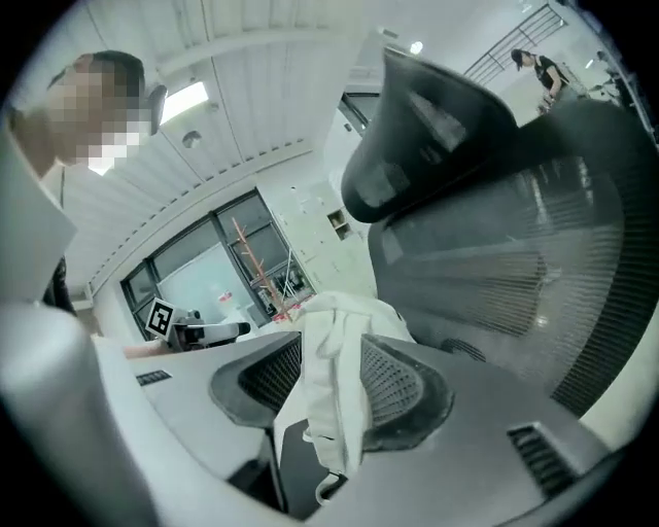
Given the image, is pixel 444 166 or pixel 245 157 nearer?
pixel 444 166

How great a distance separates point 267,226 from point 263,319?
65.35 inches

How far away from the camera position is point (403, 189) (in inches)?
9.14

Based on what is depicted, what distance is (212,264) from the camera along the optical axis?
7.685 feet

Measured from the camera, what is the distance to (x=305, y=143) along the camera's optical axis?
8.176 ft

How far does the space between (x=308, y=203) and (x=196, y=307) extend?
2646 mm

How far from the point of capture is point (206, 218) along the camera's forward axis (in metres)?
2.354

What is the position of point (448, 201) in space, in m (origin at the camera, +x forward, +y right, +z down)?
(0.182, 0.165, -0.083)

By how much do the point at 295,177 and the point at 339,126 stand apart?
5.757 feet

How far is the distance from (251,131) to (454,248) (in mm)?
2655

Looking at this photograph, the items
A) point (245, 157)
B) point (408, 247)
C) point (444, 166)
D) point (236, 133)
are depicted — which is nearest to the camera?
point (444, 166)

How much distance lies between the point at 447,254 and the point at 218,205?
10.734 feet

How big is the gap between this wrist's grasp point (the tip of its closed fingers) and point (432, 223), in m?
0.231

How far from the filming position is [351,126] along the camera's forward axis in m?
2.913

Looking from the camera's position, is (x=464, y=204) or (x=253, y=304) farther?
(x=253, y=304)

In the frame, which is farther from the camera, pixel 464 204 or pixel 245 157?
pixel 245 157

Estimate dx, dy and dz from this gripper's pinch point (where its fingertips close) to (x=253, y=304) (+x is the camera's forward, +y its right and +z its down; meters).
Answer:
(2.352, -1.335, 0.712)

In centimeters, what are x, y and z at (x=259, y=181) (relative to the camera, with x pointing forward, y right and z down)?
(234.6, -122.1, -132.8)

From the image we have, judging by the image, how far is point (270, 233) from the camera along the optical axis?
2.726 metres

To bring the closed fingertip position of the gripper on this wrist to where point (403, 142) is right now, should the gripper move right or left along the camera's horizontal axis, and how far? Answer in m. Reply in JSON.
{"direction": "right", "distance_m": 0.101}

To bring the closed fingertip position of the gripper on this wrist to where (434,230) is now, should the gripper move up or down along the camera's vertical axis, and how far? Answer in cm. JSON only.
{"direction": "up", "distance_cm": 10.0}

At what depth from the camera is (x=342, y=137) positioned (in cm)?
282.8

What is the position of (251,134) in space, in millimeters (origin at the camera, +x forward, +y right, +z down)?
(1720, -1145, -1795)

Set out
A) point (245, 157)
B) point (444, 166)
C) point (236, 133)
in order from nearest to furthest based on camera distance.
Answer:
point (444, 166), point (236, 133), point (245, 157)

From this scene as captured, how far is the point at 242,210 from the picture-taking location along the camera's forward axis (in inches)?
102.55

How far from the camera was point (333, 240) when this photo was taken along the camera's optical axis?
2114mm

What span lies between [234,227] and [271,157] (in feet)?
4.630
